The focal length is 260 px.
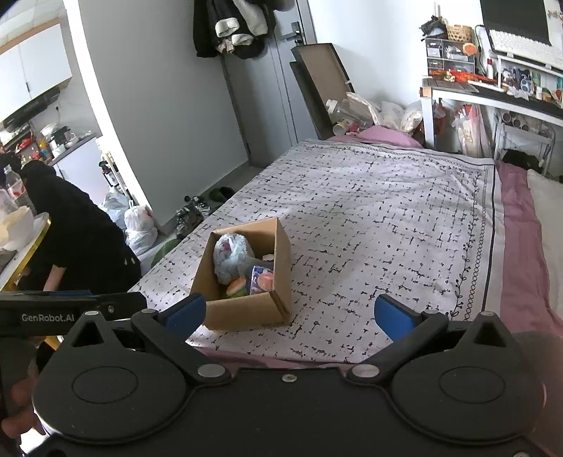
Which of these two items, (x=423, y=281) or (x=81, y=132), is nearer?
(x=423, y=281)

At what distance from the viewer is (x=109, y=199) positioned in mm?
1410

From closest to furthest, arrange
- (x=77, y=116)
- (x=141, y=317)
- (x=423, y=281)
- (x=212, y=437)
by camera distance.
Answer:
(x=212, y=437)
(x=141, y=317)
(x=423, y=281)
(x=77, y=116)

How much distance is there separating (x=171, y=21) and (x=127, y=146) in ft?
2.83

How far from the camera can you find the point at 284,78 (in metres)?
1.44

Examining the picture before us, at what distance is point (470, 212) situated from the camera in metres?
0.52

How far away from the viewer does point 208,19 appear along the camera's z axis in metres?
1.13

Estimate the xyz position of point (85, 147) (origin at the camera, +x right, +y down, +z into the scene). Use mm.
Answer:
(-1929, -798, 1828)

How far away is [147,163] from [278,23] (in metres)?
1.15

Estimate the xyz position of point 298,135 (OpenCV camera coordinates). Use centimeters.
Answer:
(6.0, -64.4, 167.5)

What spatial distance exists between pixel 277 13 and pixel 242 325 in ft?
5.26

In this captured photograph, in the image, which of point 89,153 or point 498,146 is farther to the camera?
point 89,153

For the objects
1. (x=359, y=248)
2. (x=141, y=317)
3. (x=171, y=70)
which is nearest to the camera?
(x=141, y=317)

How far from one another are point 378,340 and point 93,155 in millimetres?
2691

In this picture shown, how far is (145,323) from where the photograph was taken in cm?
7.4

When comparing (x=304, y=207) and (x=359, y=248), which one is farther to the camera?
(x=304, y=207)

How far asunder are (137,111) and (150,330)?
1593mm

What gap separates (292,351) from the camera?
37.7 cm

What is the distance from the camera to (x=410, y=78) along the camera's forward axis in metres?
1.03

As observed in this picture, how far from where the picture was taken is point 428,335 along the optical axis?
6.9 centimetres

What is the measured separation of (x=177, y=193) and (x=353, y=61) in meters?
1.34

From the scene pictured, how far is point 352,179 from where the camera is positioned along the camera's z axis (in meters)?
0.76

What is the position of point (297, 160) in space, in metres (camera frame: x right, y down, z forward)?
(0.028, -0.250, 0.902)
